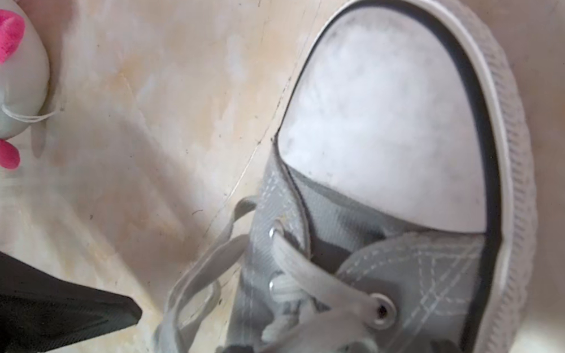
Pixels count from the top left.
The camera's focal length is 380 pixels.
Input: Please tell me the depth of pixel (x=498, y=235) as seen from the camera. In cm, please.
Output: Roughly 9.0 centimetres.
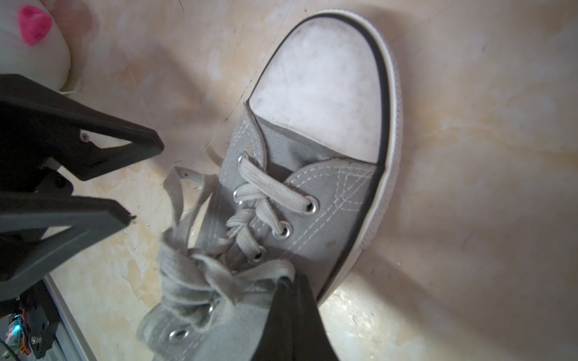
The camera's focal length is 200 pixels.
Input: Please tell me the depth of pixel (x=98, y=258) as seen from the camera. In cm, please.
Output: Roughly 23.6 centimetres.
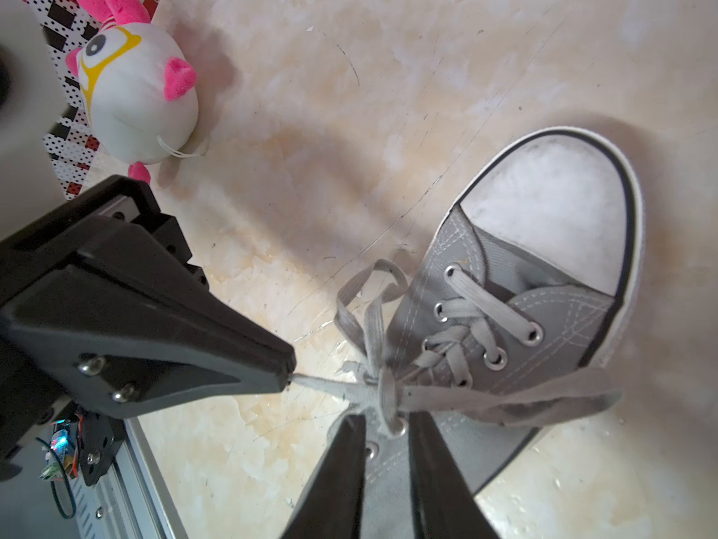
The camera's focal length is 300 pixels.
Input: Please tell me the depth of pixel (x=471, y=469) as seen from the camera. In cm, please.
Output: Roughly 13.1 centimetres.
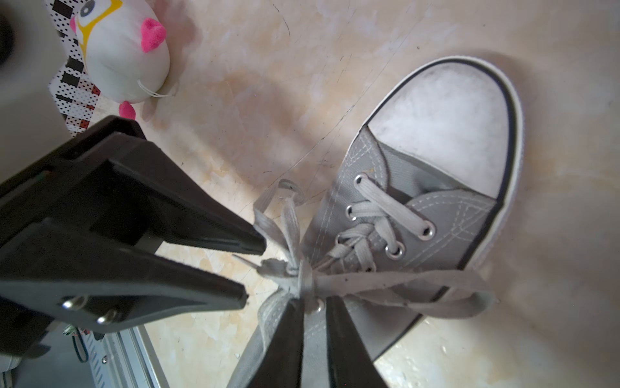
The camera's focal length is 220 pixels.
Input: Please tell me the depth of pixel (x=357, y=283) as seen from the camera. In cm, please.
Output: Roughly 10.4 centimetres.
